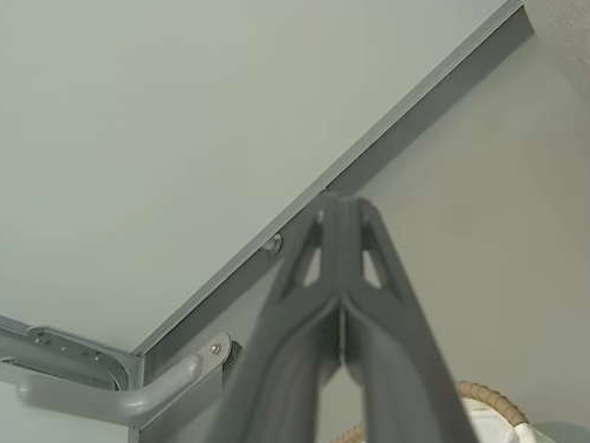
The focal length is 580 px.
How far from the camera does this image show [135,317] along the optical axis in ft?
2.978

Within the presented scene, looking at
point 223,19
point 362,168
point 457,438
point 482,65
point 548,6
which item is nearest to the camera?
point 457,438

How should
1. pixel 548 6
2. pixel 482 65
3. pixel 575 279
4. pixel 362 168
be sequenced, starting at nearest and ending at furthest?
pixel 548 6, pixel 575 279, pixel 482 65, pixel 362 168

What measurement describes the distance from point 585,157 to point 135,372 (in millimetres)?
743

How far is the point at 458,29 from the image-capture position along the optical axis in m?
0.654

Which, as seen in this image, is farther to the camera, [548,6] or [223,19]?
[223,19]

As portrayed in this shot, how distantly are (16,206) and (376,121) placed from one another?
0.466 m

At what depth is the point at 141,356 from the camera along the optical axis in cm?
97.5

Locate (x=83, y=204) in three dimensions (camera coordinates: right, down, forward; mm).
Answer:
(-270, -22, 747)

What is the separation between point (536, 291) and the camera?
555 mm

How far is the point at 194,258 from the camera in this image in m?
0.844

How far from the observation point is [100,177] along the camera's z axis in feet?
2.373

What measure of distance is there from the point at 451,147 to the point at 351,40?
0.192m

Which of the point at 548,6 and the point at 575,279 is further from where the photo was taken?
the point at 575,279

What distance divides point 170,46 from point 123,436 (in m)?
0.548

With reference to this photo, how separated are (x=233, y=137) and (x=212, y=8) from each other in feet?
0.548

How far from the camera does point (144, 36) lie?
607 millimetres

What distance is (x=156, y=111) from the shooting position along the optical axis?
2.204 feet

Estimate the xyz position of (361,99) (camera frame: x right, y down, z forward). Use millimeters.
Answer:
(82, -151, 701)

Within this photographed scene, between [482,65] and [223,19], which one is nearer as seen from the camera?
[223,19]

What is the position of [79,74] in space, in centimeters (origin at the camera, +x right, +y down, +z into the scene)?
(-23.6, -16.0, 62.4)

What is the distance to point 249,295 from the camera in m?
0.931

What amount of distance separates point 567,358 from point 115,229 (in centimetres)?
56.4
